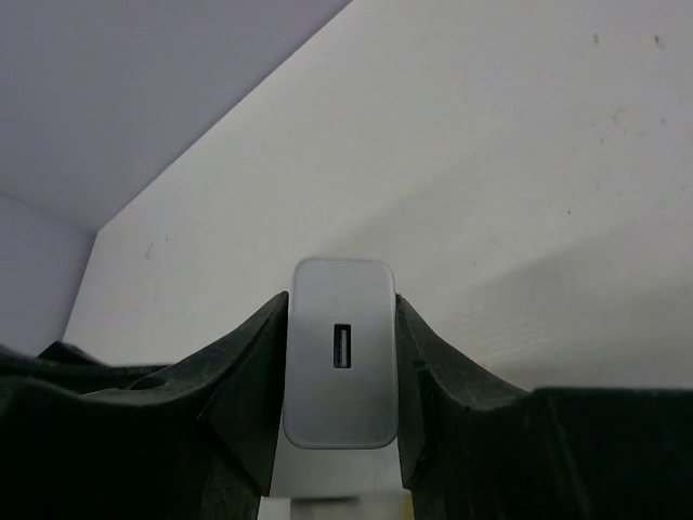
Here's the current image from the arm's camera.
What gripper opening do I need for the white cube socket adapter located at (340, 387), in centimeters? 3.0 centimeters.
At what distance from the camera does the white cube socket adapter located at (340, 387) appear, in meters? 0.115 meters.
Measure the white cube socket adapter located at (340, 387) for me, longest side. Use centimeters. 5.3 centimeters.
